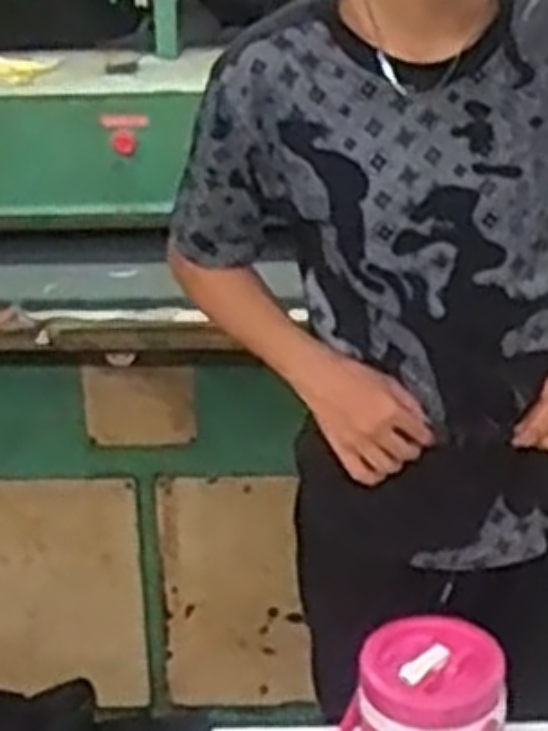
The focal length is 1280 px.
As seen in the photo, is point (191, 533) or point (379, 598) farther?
point (191, 533)

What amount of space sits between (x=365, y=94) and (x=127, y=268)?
100.0 centimetres

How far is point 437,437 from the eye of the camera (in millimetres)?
1346

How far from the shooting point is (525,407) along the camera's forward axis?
1332 mm

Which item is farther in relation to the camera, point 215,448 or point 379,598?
point 215,448

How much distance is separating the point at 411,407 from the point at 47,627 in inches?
53.69

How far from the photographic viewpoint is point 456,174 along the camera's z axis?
1.242m

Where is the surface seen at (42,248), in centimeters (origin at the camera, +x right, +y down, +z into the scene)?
(-40.5, -20.6, 224.2)

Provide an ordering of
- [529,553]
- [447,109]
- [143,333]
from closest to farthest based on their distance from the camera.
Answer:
[447,109]
[529,553]
[143,333]

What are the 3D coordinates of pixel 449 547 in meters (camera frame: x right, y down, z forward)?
(0.189, 0.195, 1.379)

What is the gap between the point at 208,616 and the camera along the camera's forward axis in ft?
8.166

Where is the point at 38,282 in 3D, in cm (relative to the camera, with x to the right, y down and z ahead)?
(-40.9, -14.5, 222.6)

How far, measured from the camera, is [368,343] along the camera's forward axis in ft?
4.389

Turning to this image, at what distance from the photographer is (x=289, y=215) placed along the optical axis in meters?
1.364

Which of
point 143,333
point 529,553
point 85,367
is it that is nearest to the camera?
point 529,553

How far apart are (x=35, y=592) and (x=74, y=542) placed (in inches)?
5.16

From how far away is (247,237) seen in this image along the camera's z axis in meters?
1.378

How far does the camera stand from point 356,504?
151.9cm

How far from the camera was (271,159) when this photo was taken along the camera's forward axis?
130.4cm

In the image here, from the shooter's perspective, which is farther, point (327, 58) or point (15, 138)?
point (15, 138)

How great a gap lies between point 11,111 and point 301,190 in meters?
1.007

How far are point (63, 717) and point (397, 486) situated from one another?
43.3cm

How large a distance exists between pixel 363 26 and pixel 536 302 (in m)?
0.332
